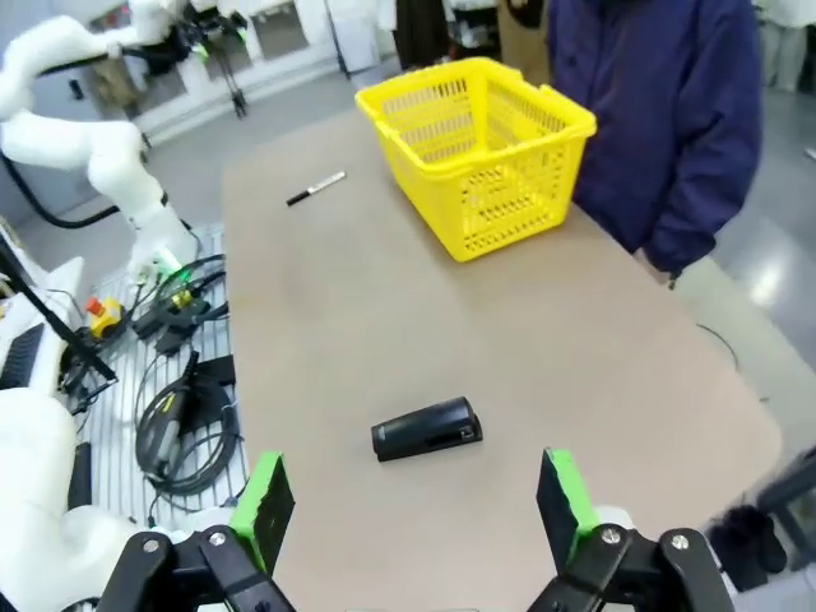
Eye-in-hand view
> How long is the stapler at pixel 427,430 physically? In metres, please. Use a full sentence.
The real-world length of the stapler at pixel 427,430 comes to approximately 0.114 metres.
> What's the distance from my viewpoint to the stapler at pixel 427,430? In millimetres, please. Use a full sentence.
Relative to the camera, the stapler at pixel 427,430 sits at a depth of 470 millimetres.
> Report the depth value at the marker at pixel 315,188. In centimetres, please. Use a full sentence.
Relative to the camera, the marker at pixel 315,188 sits at a depth of 90.8 centimetres.
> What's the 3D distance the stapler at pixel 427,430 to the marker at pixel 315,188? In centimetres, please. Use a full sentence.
Between the stapler at pixel 427,430 and the marker at pixel 315,188, the distance is 61.7 centimetres.
